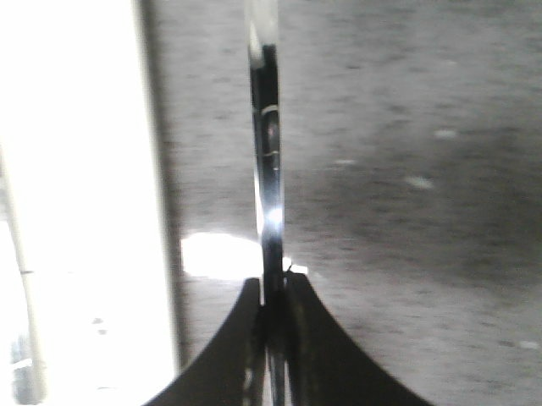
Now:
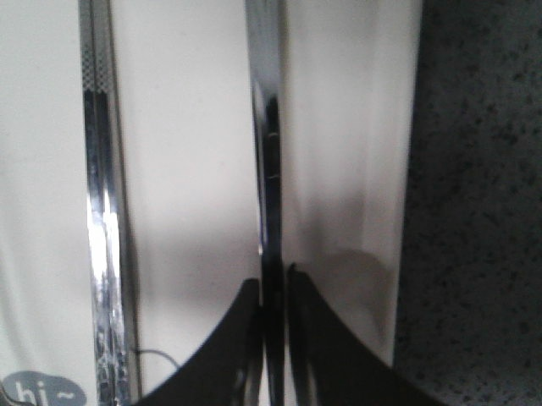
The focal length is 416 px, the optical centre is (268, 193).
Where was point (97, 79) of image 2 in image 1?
out of view
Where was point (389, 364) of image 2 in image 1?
on the gripper
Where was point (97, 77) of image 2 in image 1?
out of view
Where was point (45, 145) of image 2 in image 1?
out of view
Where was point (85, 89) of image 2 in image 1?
out of view
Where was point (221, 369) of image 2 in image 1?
on the gripper
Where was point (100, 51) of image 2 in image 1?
out of view
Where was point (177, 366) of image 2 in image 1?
on the gripper
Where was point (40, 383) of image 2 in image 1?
out of view
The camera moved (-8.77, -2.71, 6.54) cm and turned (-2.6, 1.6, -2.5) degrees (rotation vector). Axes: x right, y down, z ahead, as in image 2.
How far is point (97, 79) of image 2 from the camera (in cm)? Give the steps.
Same point in image 1: out of view, so can't triangulate
Estimated depth ~ 12.3 cm
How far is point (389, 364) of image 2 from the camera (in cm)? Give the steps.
Same point in image 1: it moves with the camera, so can't triangulate
Estimated depth ~ 7.1 cm
